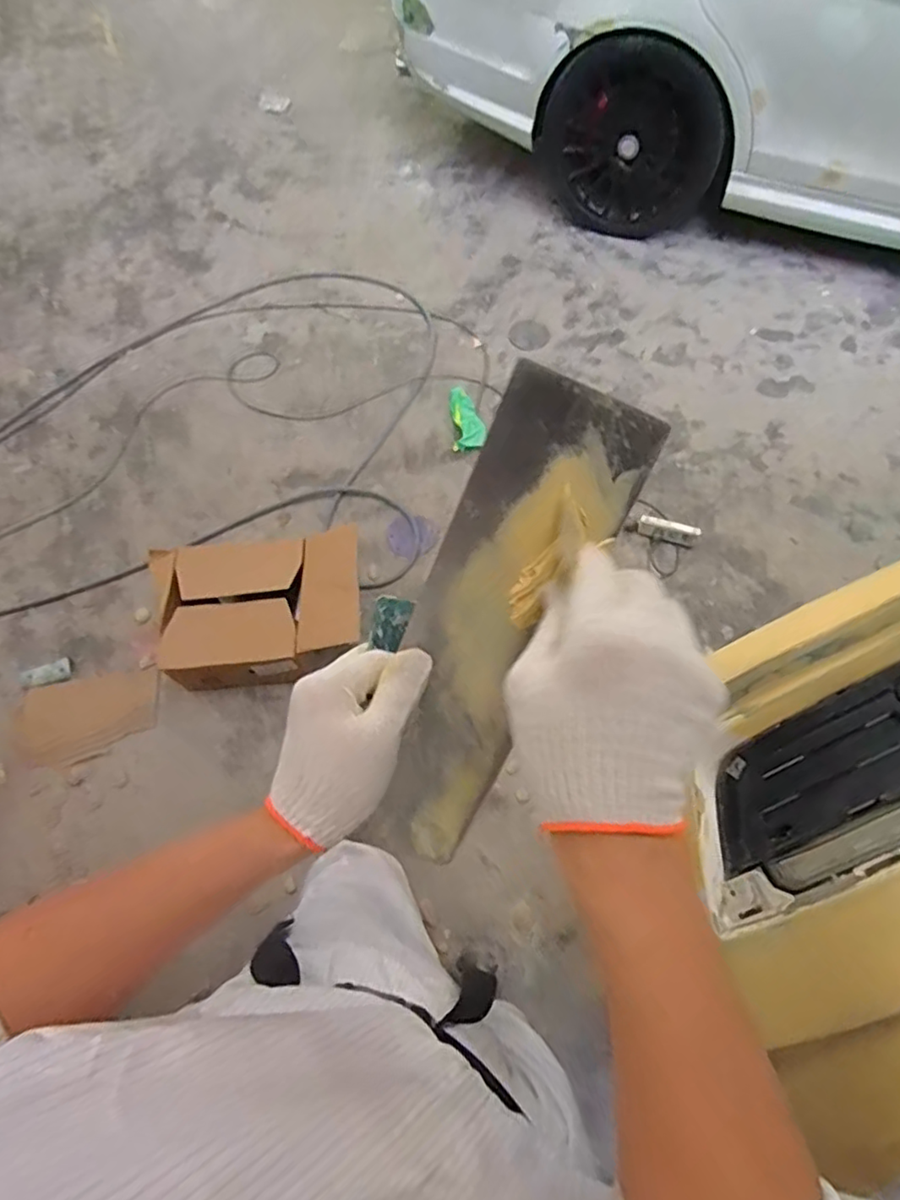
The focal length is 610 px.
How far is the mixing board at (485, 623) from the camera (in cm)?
38.8
